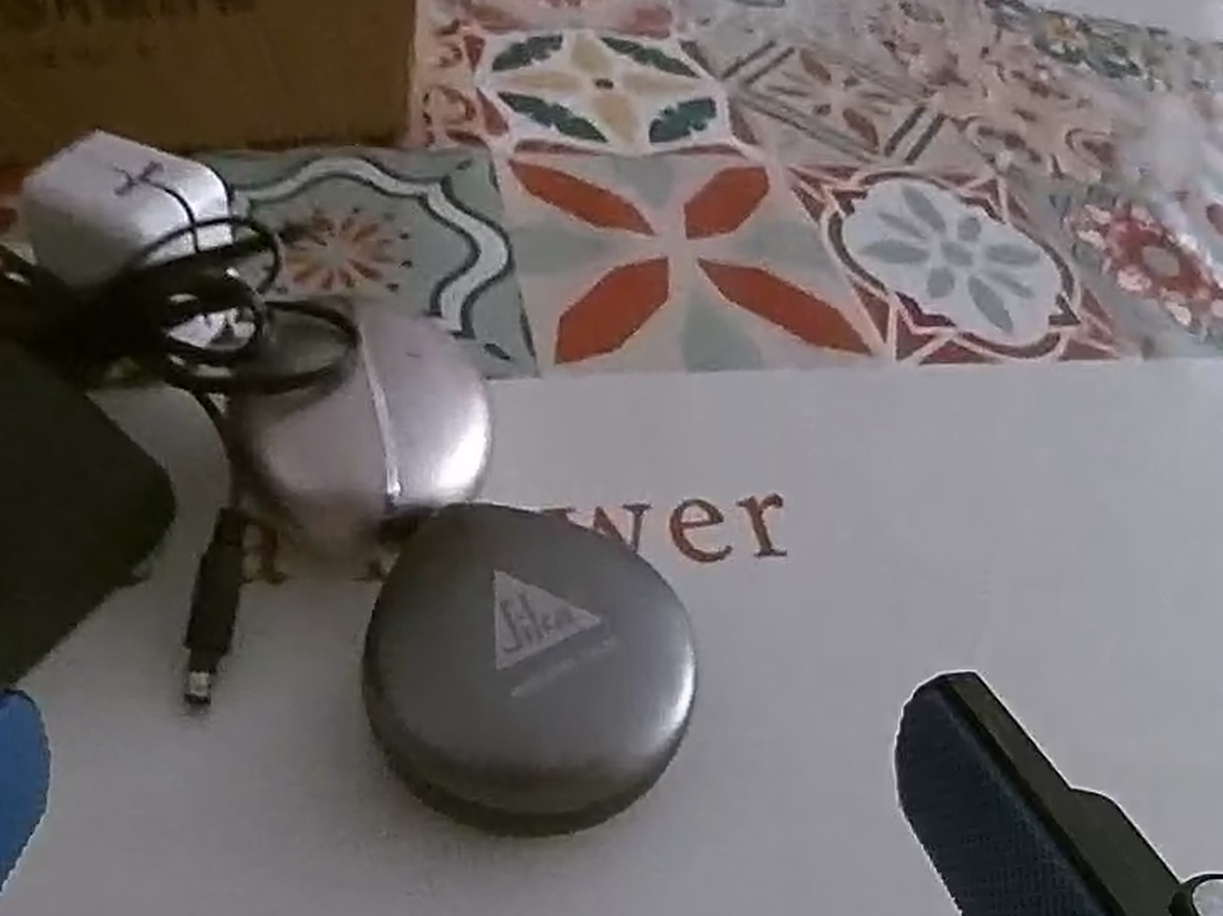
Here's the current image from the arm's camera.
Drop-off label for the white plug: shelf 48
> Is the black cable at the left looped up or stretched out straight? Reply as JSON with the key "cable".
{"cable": "looped up"}
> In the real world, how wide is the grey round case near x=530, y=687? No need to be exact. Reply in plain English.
About 53 mm across.
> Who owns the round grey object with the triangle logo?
Can't tell from the photo
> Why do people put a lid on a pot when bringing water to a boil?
A lid traps heat and steam, so the water boils sooner.
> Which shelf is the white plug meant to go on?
Shelf 48
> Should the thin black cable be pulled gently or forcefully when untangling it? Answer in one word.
Gently
